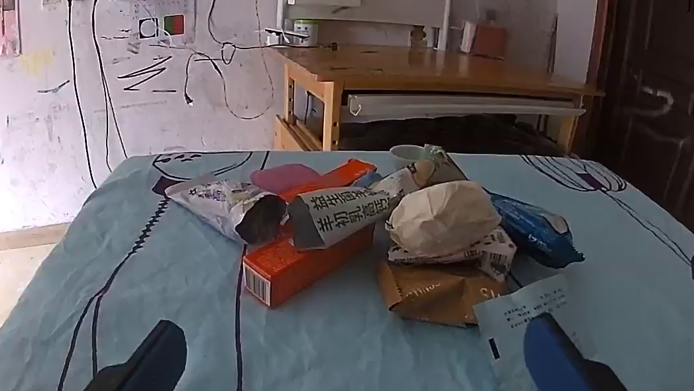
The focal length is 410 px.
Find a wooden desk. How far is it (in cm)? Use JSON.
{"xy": [436, 75], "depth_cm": 107.7}
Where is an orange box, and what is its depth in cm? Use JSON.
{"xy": [307, 264], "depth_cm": 22.8}
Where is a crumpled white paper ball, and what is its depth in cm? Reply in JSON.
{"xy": [443, 218], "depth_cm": 20.0}
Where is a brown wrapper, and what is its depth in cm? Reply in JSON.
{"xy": [439, 297], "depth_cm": 20.5}
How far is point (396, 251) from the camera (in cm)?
23.1
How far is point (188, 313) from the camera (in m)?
0.201
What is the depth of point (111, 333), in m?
0.182
